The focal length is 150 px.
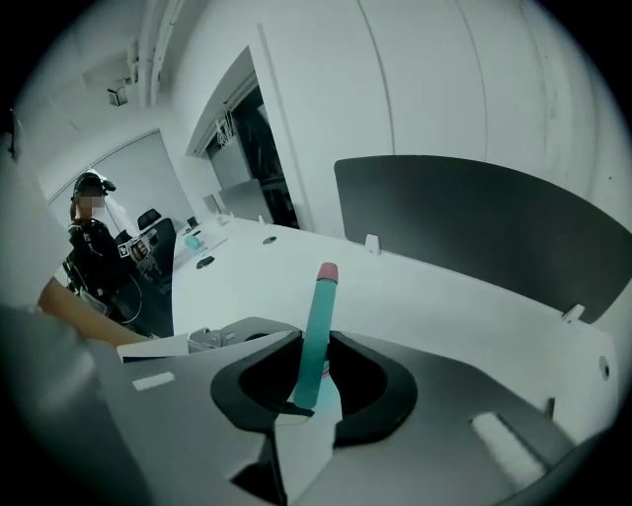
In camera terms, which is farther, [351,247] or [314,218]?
[314,218]

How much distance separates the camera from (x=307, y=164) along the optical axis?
0.665 meters

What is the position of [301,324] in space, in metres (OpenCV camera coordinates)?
(-0.029, 0.143, 0.295)

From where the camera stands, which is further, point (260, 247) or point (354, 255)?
point (260, 247)

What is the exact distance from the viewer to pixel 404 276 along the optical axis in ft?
1.079

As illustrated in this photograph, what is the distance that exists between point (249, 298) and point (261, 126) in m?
1.612

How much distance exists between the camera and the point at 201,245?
0.840 m

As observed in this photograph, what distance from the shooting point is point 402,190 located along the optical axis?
26.8cm

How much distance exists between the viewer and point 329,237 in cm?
54.0

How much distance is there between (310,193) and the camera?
765mm

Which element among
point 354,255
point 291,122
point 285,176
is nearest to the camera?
point 354,255

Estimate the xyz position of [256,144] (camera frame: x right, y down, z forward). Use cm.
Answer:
(-59.3, -111.6, 122.6)

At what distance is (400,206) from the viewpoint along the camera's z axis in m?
0.292

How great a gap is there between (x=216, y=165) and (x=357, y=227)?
2.735 m

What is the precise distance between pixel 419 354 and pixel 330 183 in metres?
0.717

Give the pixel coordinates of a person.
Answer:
(94,248)

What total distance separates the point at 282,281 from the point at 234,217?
3.391 ft

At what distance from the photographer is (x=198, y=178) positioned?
77.38 inches
